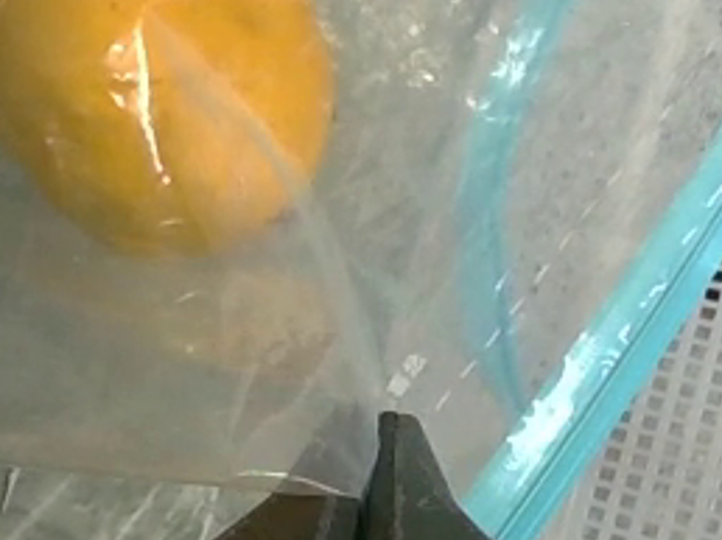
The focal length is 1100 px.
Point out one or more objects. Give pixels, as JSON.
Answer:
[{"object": "teal-blue zipper", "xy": [709, 225]}, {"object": "yellow-orange fruit", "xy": [163, 46]}]

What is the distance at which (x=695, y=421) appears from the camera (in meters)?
0.513

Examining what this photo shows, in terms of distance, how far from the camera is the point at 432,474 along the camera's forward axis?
0.116 meters

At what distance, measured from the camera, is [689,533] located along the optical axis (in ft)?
1.637

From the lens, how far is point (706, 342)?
52.3 centimetres

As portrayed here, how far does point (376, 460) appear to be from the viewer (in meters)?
0.121

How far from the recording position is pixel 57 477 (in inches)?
12.28
